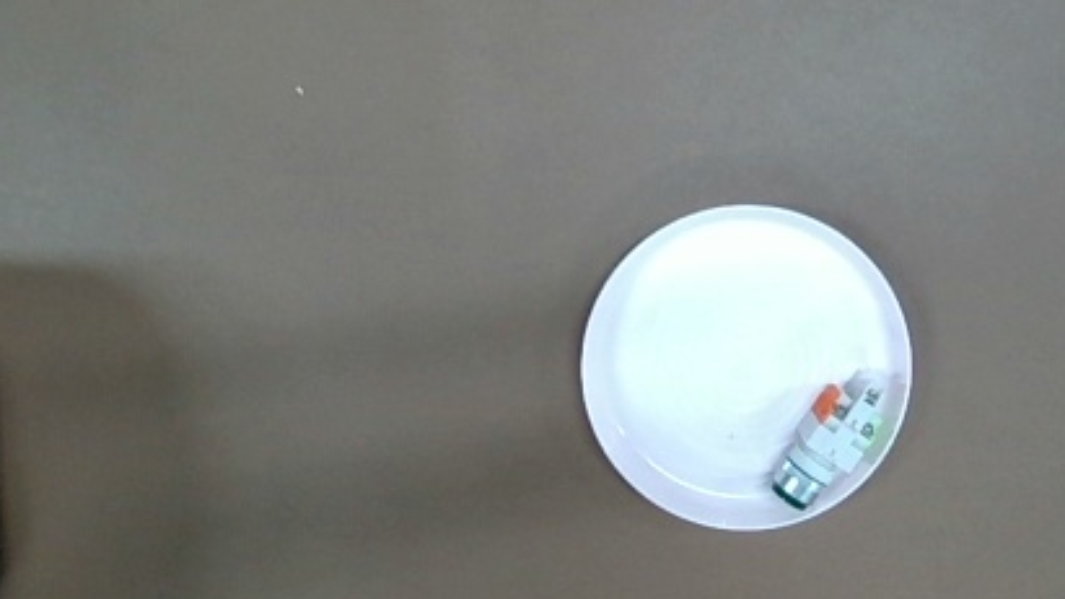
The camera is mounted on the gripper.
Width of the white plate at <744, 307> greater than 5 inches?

Yes.

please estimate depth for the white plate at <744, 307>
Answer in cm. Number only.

57.1

